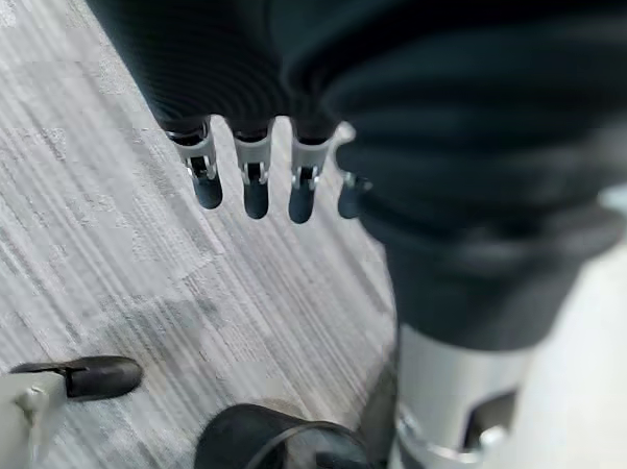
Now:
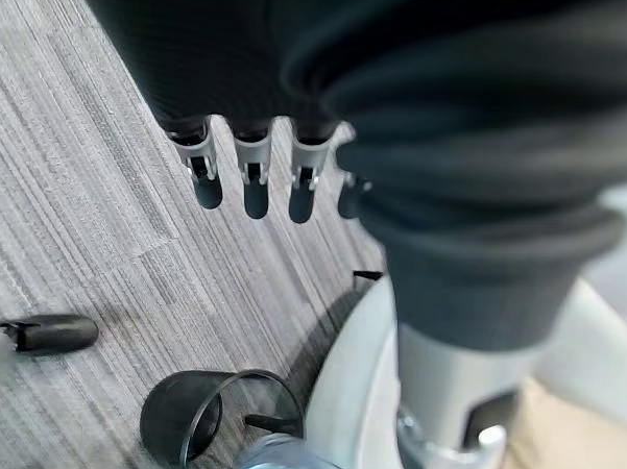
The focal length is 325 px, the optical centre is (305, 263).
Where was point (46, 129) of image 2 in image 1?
[80, 158]
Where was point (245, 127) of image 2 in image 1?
on the gripper
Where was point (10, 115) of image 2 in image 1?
[44, 148]
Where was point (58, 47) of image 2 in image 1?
[87, 71]
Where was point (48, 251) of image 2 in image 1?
[89, 284]
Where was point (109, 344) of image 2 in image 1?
[156, 378]
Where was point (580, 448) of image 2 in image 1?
out of view
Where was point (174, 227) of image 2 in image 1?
[218, 242]
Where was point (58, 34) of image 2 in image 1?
[86, 58]
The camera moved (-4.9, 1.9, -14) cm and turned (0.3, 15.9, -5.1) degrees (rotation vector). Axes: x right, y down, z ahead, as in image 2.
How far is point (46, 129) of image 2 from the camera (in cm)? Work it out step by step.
Same point in image 1: (80, 158)
Lens distortion: small
Corrected for the turn = (80, 158) rotated by (-0.3, -15.9, 5.1) degrees = (-75, 100)
Parallax in x = -75 - 46 = -121 px
Pixels from centre = -75 - 305 = -380 px
Depth = (focal length * move right - pixels from centre * move ahead) / parallax = (325 * (-4.9) - (-380) * (-14)) / (-121) = (-1592.5 - 5320) / (-121) = -6912.5 / (-121) = 57.1 cm
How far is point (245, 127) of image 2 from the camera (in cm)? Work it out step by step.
Same point in image 1: it moves with the camera, so can't triangulate
Depth: about 12.7 cm
